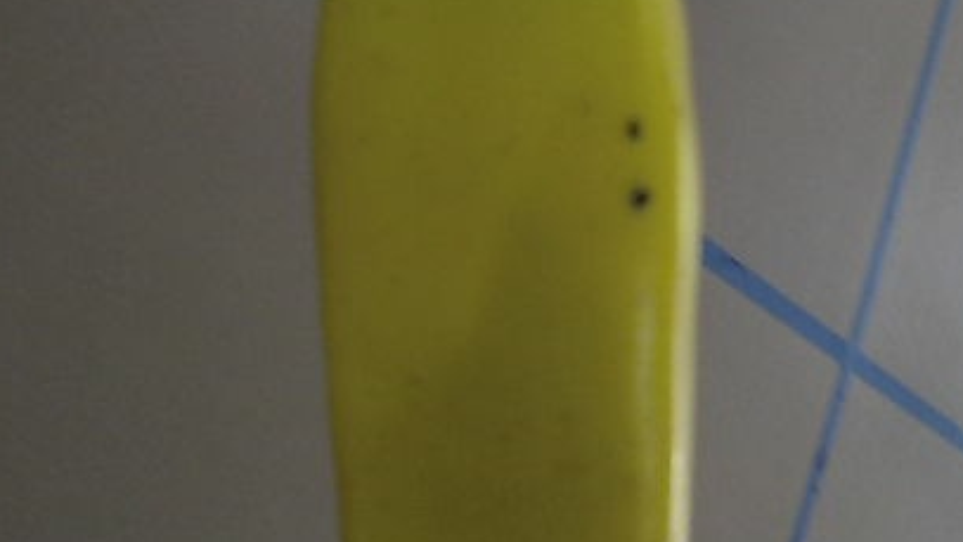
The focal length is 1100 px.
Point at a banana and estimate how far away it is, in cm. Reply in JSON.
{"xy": [509, 188], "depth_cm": 9.8}
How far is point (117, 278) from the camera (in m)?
0.269
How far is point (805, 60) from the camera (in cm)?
46.7
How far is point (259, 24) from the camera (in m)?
0.288
